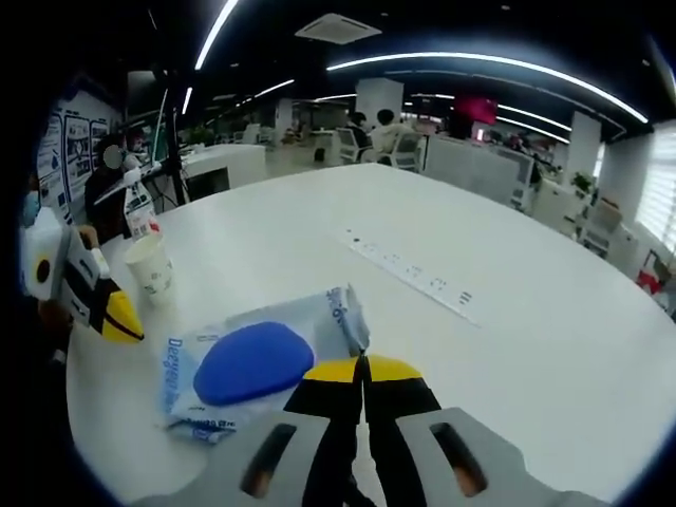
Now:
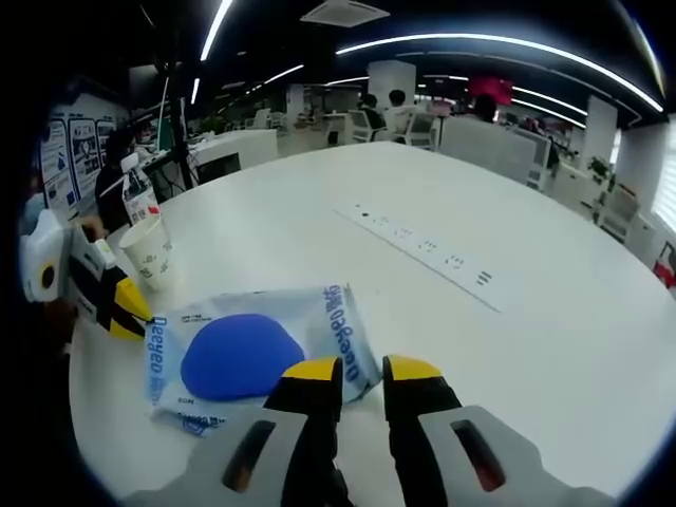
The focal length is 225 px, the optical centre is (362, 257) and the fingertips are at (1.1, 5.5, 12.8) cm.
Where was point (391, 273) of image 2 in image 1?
[382, 295]
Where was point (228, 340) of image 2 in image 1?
[243, 348]
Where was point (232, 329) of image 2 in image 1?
[247, 337]
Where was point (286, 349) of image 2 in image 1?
[298, 350]
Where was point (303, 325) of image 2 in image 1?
[310, 327]
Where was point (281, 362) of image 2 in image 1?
[293, 363]
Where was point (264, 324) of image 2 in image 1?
[276, 330]
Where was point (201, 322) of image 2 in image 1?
[215, 339]
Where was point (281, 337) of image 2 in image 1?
[292, 340]
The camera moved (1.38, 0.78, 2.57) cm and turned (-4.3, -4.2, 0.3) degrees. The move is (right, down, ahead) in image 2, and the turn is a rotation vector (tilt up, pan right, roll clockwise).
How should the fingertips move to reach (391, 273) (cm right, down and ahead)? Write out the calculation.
In image 1: (382, 295)
Lens distortion: small
Without the rotation = (382, 295) rotated by (4.3, 4.2, -0.3) degrees = (399, 278)
Shift in x = 399 - 391 = 8 px, too small to triangulate
Depth by eye ~ 24.9 cm
Right of the camera = (x - centre x) * depth / focal length = (391 - 362) * 24.9 / 225 = 3.2 cm
Down from the camera = (y - centre y) * depth / focal length = (273 - 257) * 24.9 / 225 = 1.8 cm
From the fingertips = (right, down, depth) - fingertips = (3.2, 1.8, 24.9) - (1.1, 5.5, 12.8) = (2.1, -3.7, 12.1) cm
Would closing now pinch that exact spot? no
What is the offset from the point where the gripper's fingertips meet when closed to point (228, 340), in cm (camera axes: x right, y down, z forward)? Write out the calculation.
In image 1: (243, 348)
Lens distortion: too large to triangulate
Depth by eye ~ 14.4 cm
Right of the camera ~ -10.5 cm
Down from the camera ~ 6.5 cm
From the fingertips = (right, down, depth) - fingertips = (-10.5, 6.5, 14.4) - (1.1, 5.5, 12.8) = (-11.6, 1.0, 1.6) cm
Would closing now pinch that exact spot? no
